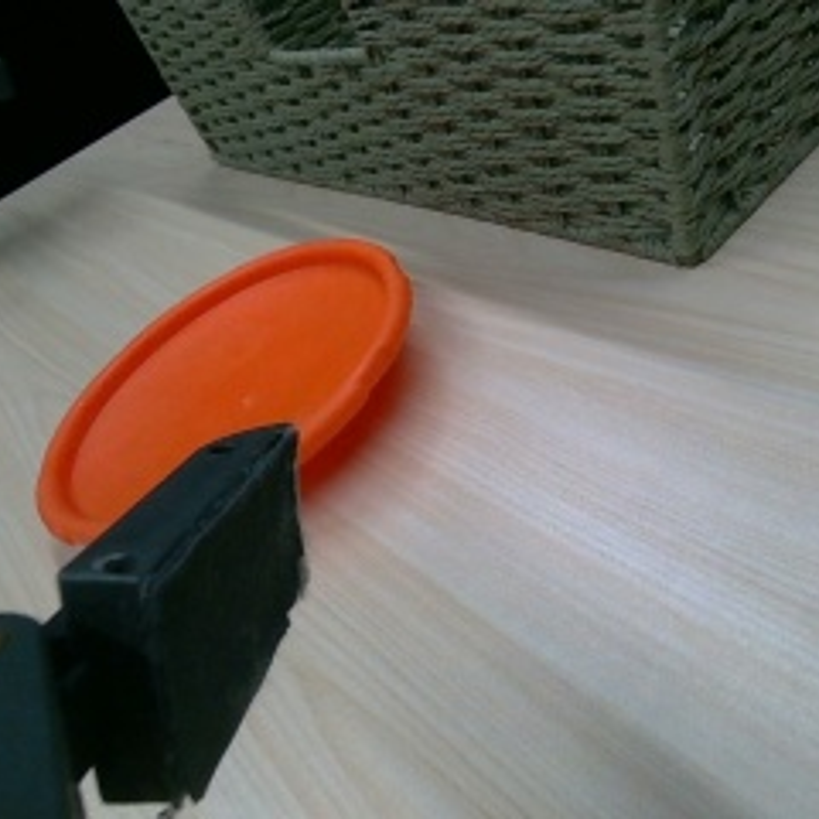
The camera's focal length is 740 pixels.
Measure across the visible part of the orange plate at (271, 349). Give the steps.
True size ≈ 14.3 cm
Edge pixels: (38, 504), (407, 283)
Apparent size = sqrt((407 - 38)^2 + (504 - 283)^2) = 430 px
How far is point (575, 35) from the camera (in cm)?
22.6
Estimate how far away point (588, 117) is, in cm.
24.4
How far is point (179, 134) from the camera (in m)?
0.584
